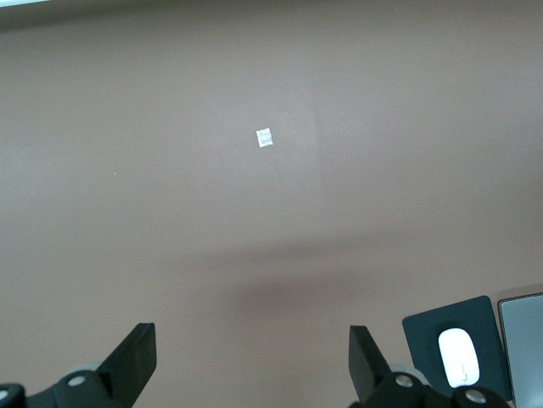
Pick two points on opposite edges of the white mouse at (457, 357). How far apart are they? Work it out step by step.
Actual size ~ 5.8 cm
Edges: (443, 361), (475, 353)
Size in the image = sqrt((475 - 443)**2 + (361 - 353)**2) = 33 px
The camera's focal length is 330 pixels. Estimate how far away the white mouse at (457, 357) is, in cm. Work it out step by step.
Depth = focal length * actual size / size in the image = 330 * 5.8 / 33 = 58.0 cm
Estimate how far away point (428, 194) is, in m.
0.576
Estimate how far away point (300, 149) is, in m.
0.579
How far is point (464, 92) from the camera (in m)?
0.558
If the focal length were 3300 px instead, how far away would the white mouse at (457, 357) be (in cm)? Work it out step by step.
Depth = focal length * actual size / size in the image = 3300 * 5.8 / 33 = 580.0 cm
